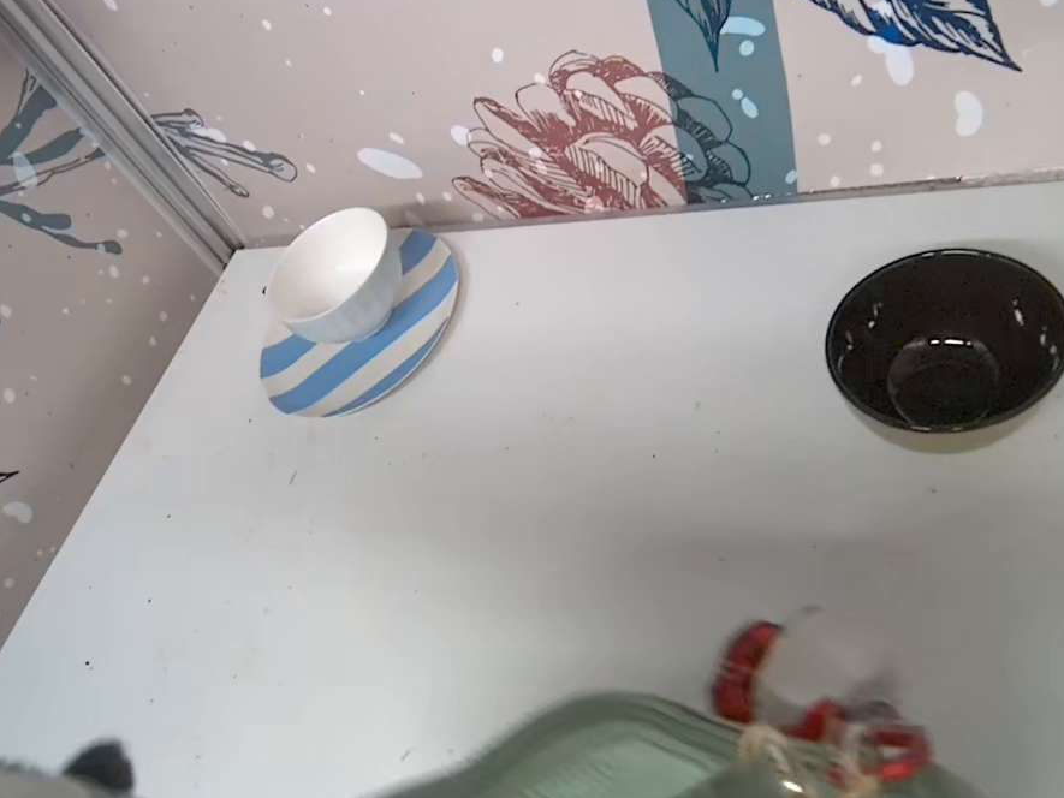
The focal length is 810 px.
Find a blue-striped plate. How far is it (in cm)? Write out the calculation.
Position in the image: (319, 377)
Endpoints: (270, 400), (458, 272)
Size in pixels = sqrt((458 - 270)**2 + (400 - 272)**2) = 227 px
Actual size ~ 19.5 cm
Distance = focal length * actual size / size in pixels = 810 * 19.5 / 227 = 69.6 cm
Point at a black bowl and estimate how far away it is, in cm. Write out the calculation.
Position in the image: (951, 338)
Endpoints: (949, 249), (949, 432)
Size in pixels = 432 - 249 = 183 px
Actual size ~ 9.5 cm
Distance = focal length * actual size / size in pixels = 810 * 9.5 / 183 = 42.0 cm
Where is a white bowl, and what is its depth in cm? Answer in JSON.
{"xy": [358, 278], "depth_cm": 70.7}
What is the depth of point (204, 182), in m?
0.871
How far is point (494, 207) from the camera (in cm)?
75.7
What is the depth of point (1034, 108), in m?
0.527
